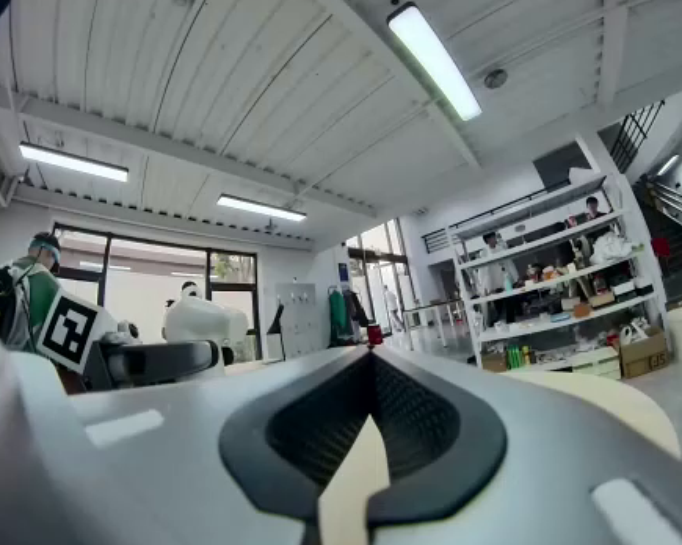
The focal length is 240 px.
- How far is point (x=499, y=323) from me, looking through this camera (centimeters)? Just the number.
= 218.5
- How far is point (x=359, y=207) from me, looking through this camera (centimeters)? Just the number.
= 351.6
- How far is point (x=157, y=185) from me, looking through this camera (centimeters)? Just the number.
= 245.6
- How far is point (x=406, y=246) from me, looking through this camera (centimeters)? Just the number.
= 475.5
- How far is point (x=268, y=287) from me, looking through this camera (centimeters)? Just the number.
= 404.1
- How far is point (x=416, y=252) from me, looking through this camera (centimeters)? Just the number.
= 479.4
